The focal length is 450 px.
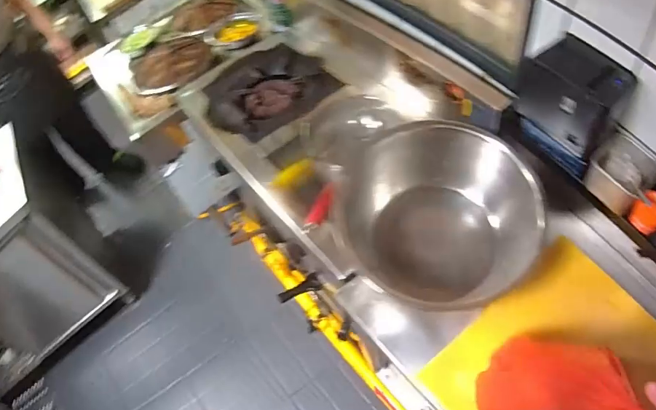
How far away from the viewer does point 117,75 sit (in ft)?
4.750

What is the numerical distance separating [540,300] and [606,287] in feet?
0.455

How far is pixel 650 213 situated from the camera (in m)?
0.570

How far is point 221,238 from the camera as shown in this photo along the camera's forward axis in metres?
1.651

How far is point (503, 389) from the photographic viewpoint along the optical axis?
0.555 metres

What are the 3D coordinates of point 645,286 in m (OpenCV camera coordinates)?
(0.605, 0.152, 0.688)

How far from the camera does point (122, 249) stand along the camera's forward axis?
1.753m

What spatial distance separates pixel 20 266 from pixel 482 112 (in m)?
1.340

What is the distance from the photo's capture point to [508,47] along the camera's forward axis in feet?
2.875

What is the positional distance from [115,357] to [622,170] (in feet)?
5.596

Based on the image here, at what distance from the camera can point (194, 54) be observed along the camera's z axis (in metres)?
1.306

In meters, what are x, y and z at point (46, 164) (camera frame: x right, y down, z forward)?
(-1.276, -0.189, 1.736)

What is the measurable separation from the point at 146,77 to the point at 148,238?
770 mm

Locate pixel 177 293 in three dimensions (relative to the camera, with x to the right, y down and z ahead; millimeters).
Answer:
(-570, 331, 1605)

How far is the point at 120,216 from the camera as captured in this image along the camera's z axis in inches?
83.21

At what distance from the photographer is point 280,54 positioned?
120.6 cm
